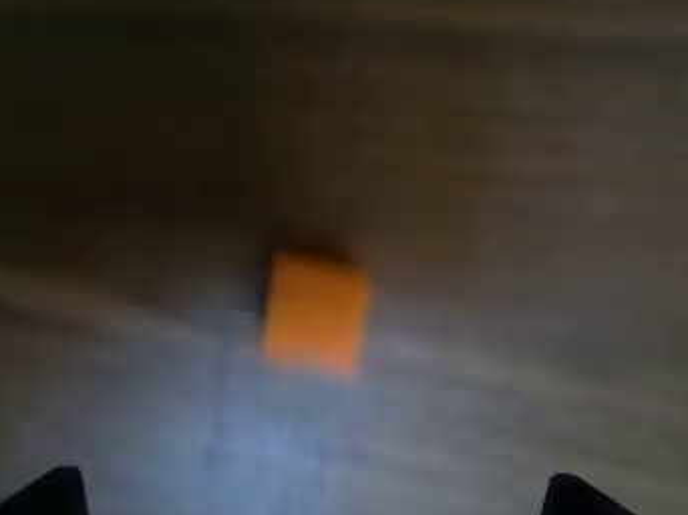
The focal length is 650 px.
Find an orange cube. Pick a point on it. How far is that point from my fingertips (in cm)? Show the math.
Where the fingertips would meet: at (307, 512), depth ≈ 9.6 cm
Orange cube: at (318, 312), depth ≈ 17.4 cm
Forward = object depth - fingertip depth = 17.4 - 9.6 = 7.8 cm
Right of the fingertips ≈ 0.3 cm
Down from the fingertips ≈ -2.5 cm
Distance = √(forward² + right² + down²) = √(7.8² + 0.3² + (-2.5)²) = 8.2 cm
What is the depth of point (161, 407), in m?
0.20
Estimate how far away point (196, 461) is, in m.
0.20
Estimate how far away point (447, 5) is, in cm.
19.0
